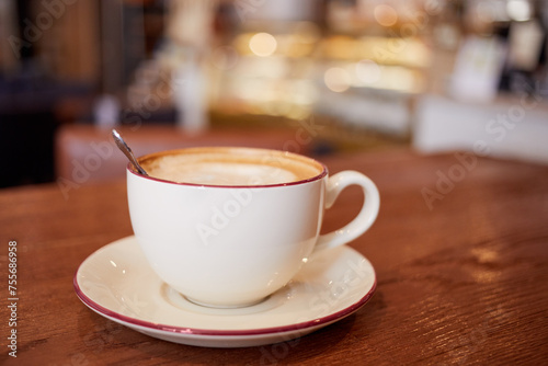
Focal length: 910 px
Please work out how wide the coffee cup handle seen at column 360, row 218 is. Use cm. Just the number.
2.9

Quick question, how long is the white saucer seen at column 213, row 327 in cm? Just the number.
14.6

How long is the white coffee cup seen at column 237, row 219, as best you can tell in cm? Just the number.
12.0

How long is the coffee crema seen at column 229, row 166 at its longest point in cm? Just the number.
10.1

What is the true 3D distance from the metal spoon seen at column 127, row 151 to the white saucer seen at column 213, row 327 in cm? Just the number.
10.1

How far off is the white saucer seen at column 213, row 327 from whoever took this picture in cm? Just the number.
42.4

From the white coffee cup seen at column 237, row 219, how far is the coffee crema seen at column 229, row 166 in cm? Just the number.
7.6

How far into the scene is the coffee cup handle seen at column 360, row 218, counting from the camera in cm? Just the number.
48.9

